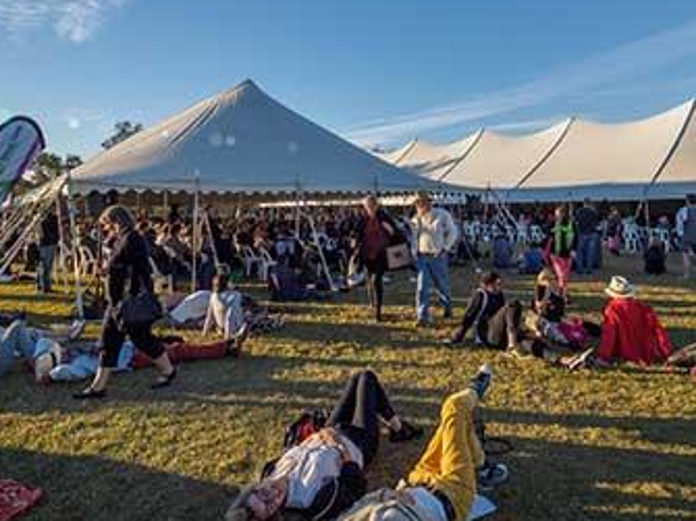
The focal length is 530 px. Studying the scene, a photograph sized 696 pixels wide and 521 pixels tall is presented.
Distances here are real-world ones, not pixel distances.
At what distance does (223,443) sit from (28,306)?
23.9 ft

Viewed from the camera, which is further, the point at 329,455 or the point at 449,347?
the point at 449,347

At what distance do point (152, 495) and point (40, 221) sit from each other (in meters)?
7.80

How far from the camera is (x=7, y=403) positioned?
189 inches

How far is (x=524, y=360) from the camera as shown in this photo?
216 inches

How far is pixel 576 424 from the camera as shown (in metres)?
3.86

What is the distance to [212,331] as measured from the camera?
23.1 ft

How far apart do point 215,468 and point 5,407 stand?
2406 mm

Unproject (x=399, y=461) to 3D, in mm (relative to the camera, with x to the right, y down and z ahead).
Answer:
(341, 1273, 3443)

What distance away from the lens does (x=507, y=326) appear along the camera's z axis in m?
5.70

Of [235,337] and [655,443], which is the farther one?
[235,337]

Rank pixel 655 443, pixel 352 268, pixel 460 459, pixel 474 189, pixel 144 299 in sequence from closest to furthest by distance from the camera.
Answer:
pixel 460 459
pixel 655 443
pixel 144 299
pixel 352 268
pixel 474 189

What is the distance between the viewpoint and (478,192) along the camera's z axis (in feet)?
49.9

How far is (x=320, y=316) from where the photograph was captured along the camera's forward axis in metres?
7.83

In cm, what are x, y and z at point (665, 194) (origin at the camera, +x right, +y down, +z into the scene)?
(967, -203, 1537)

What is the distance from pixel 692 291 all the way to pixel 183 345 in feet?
27.6

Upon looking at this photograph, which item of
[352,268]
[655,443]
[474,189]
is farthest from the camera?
[474,189]

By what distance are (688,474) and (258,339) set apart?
476cm

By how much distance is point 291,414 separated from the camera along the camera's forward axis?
4254 mm

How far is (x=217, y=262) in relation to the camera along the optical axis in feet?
33.1

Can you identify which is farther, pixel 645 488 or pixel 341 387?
pixel 341 387

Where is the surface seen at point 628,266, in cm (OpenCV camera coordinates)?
(714, 14, 1304)

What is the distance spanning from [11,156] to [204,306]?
311 centimetres
